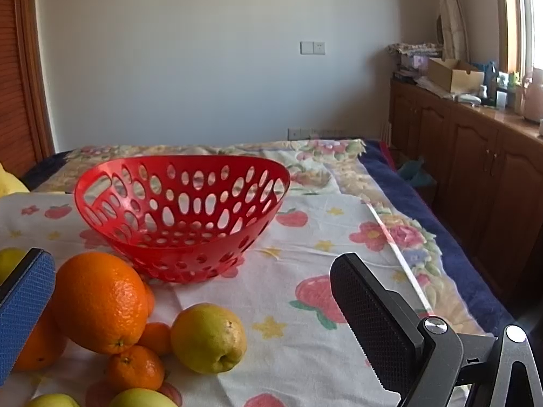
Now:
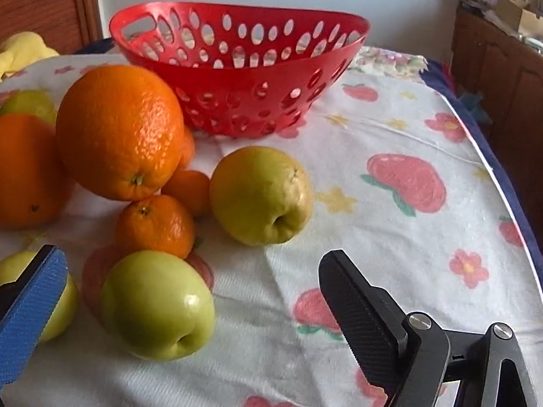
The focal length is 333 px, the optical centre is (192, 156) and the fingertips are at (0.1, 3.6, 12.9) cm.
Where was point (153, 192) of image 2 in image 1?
[130, 346]
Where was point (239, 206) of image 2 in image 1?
[192, 353]
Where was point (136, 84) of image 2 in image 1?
[110, 275]
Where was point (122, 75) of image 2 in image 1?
[99, 268]
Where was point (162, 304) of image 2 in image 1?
out of view
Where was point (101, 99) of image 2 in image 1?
[87, 291]
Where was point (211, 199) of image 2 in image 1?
[172, 345]
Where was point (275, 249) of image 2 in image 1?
[223, 374]
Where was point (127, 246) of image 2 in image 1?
[118, 385]
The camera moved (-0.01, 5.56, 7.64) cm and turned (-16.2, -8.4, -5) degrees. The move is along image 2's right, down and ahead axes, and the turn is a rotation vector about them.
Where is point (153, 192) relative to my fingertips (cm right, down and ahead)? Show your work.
Same point in image 1: (130, 346)
Lens distortion: too large to triangulate
Depth by eye ≈ 18.5 cm
Right of the camera = (x − centre x) × depth / focal length = (153 − 192) × 18.5 / 333 = -2.2 cm
Down from the camera = (y − centre y) × depth / focal length = (192 − 156) × 18.5 / 333 = 2.0 cm
From the fingertips = (right, down, depth) − fingertips = (-2.2, 2.0, 18.5) − (0.1, 3.6, 12.9) = (-2.3, -1.6, 5.6) cm
Between the fingers? no
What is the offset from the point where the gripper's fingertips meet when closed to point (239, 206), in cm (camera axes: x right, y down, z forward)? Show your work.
Same point in image 1: (192, 353)
Lens distortion: too large to triangulate
Depth by eye ≈ 17.4 cm
Right of the camera = (x − centre x) × depth / focal length = (239 − 192) × 17.4 / 333 = 2.5 cm
Down from the camera = (y − centre y) × depth / focal length = (206 − 156) × 17.4 / 333 = 2.6 cm
From the fingertips = (right, down, depth) − fingertips = (2.5, 2.6, 17.4) − (0.1, 3.6, 12.9) = (2.4, -1.0, 4.5) cm
Between the fingers? no
